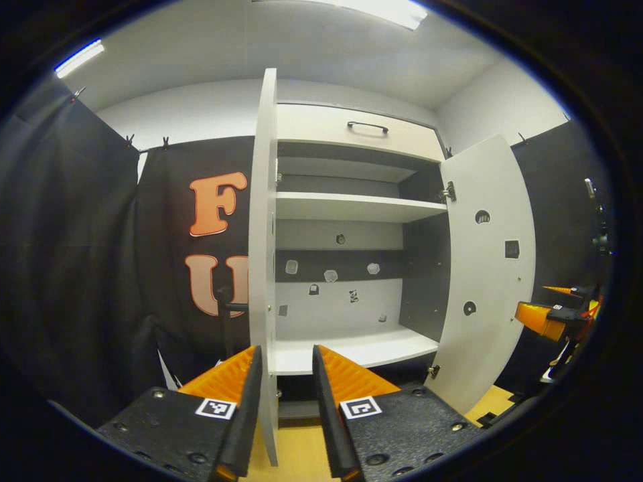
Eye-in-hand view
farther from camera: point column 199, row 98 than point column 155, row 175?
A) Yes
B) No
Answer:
A
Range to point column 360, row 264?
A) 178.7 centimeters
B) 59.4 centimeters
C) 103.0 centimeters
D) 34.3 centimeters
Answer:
B
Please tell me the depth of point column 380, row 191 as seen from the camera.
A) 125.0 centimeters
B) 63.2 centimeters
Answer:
B
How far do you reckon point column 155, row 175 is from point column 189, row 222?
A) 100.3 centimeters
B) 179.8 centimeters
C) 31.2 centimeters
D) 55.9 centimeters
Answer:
C
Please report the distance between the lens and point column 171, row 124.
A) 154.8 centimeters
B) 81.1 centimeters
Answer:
B
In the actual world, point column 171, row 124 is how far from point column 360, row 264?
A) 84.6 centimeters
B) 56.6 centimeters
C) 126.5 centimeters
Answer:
C
